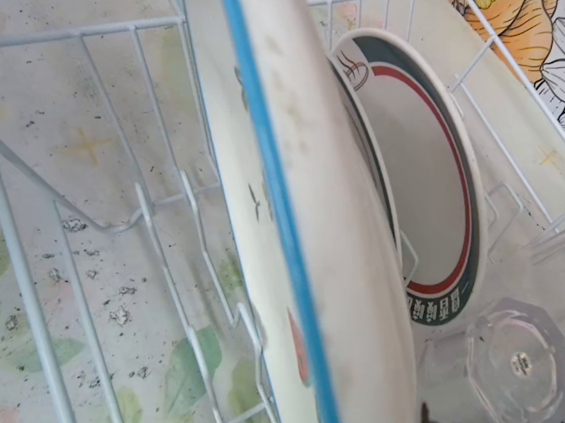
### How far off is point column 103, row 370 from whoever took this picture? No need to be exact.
0.30 m

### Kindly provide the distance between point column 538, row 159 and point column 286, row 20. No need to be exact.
0.44 m

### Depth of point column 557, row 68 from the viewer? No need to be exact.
0.43 m

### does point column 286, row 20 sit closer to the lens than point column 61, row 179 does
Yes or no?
Yes

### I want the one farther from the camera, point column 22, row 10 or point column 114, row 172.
Point column 22, row 10

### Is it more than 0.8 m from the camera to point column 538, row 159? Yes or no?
No

